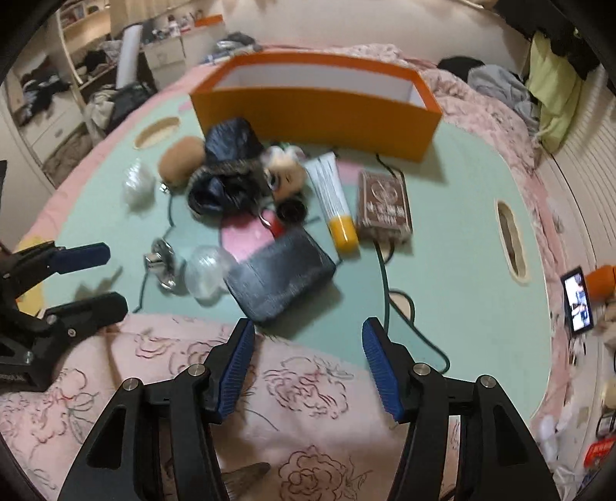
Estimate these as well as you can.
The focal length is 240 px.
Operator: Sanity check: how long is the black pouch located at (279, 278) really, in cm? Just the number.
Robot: 6
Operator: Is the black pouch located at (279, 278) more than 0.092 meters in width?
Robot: no
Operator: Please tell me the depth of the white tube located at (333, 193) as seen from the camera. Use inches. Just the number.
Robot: 7
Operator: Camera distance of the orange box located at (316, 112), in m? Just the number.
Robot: 0.18
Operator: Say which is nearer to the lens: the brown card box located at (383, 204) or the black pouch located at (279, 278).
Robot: black pouch
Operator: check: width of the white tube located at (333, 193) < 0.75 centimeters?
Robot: no
